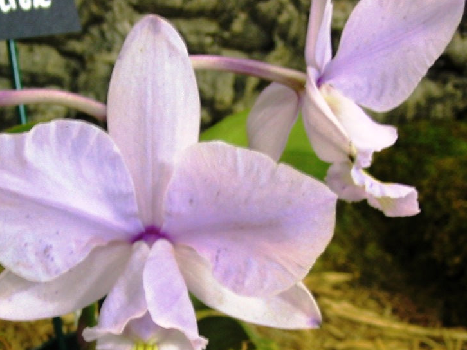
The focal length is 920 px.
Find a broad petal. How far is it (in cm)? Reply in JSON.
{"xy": [154, 108], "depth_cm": 22.4}
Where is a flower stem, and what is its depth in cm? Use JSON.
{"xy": [22, 99], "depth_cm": 24.7}
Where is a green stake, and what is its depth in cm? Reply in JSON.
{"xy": [23, 121], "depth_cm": 29.2}
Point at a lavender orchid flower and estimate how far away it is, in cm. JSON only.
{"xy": [143, 237], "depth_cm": 23.1}
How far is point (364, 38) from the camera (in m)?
0.242
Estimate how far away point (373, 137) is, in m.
0.241
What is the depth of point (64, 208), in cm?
22.1
